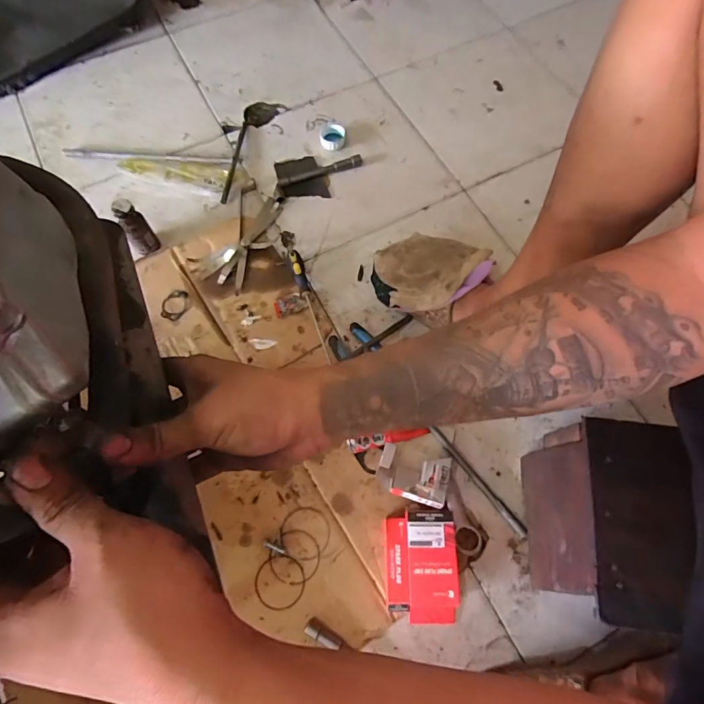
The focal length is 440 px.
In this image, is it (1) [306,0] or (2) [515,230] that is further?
(1) [306,0]

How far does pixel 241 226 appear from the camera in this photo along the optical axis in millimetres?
711

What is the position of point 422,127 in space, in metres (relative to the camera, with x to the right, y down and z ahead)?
(0.127, -0.402, 0.788)

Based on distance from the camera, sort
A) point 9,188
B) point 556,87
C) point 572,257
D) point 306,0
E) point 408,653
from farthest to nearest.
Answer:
1. point 306,0
2. point 556,87
3. point 408,653
4. point 572,257
5. point 9,188

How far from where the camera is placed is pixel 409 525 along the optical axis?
0.499 metres

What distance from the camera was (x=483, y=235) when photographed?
2.283 feet

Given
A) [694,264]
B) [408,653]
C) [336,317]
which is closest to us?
[694,264]

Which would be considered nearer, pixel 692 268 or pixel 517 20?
pixel 692 268

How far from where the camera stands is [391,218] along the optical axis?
709mm

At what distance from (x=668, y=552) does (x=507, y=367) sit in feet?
0.926

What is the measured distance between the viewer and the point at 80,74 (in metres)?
0.853

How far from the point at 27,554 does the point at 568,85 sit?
1041mm

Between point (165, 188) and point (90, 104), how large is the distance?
11.10 inches

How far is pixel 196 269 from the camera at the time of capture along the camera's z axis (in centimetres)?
66.0

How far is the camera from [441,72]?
84.0 centimetres

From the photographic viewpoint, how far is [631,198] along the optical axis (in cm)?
32.0

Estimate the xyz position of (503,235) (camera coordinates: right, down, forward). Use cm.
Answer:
(23.8, -18.3, 69.0)

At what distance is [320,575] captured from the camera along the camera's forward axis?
1.665 ft

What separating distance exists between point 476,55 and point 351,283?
22.55 inches

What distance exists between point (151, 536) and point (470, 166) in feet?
2.436

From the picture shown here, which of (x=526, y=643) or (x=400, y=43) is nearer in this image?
(x=526, y=643)

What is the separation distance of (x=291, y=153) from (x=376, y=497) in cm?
58.0

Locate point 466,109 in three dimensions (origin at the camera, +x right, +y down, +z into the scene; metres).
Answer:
(0.210, -0.445, 0.808)
